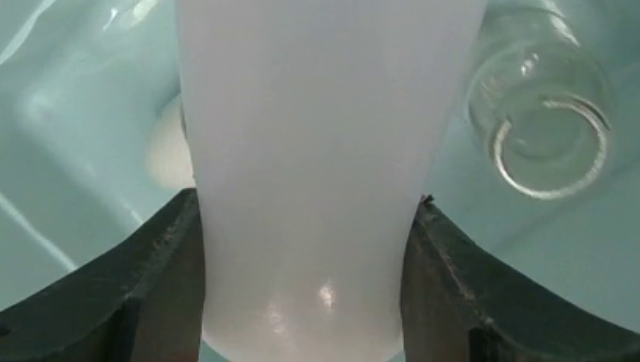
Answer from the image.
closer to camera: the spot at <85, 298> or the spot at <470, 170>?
Closer: the spot at <85, 298>
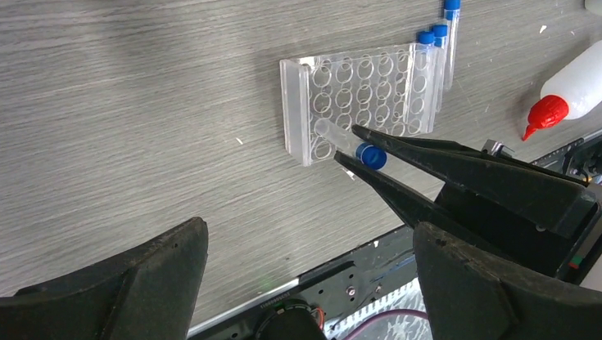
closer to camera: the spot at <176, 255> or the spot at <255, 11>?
Closer: the spot at <176, 255>
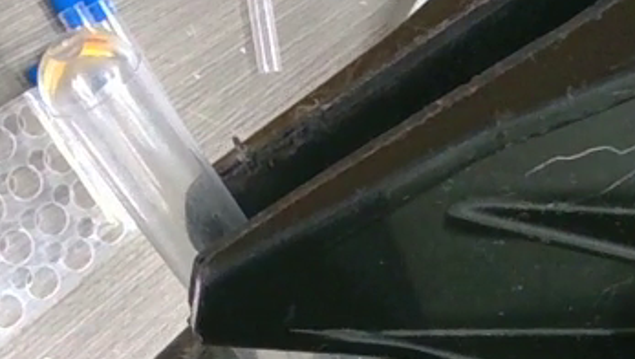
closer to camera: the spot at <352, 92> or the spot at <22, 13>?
Closer: the spot at <352, 92>
